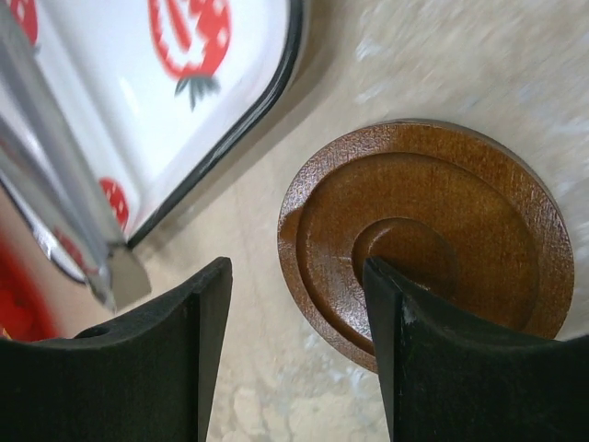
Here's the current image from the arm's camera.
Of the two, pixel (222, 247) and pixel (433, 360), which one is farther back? pixel (222, 247)
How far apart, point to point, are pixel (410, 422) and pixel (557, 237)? 69 mm
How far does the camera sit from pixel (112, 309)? 191 mm
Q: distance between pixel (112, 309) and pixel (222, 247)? 66 mm
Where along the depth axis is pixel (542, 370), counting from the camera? 45 mm
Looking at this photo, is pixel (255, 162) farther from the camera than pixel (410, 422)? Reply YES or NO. YES
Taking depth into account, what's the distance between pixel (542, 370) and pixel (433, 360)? 29 mm
